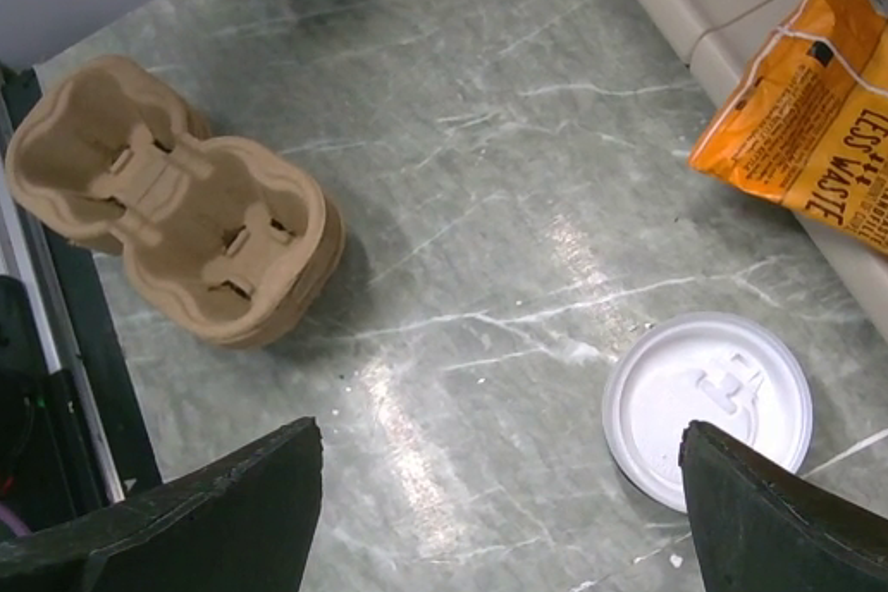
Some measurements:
Operator: Estimate the distance from the camera to the tan pulp cup carrier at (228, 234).
a) 4.5 cm
b) 19.4 cm
c) 9.3 cm
d) 40.2 cm
Robot: d
Operator: can u tell if the tan pulp cup carrier is left or right of gripper
a) right
b) left
Robot: b
